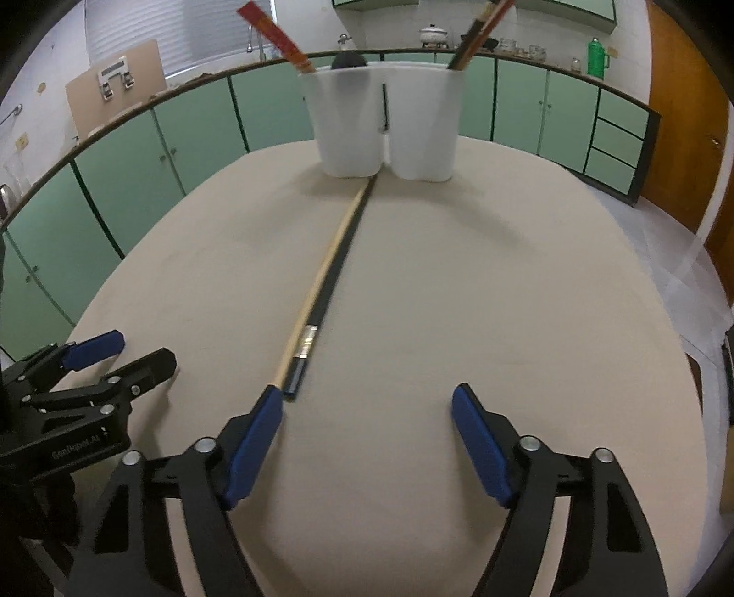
Find the depth of point (400, 411). Measure in millimeters.
Answer:
119 millimetres from the camera.
Which is more close to camera, point (299, 492) or the counter at pixel (504, 299)?
Answer:
Pretty sure it's point (299, 492).
Need depth of point (176, 257) from the camera. Measure in millimeters.
Answer:
Estimated at 221 millimetres.
Give an estimate of the distance between point (398, 533) and the counter at pixel (504, 299). Measure in millimeters.
Answer:
I'd say 136 millimetres.
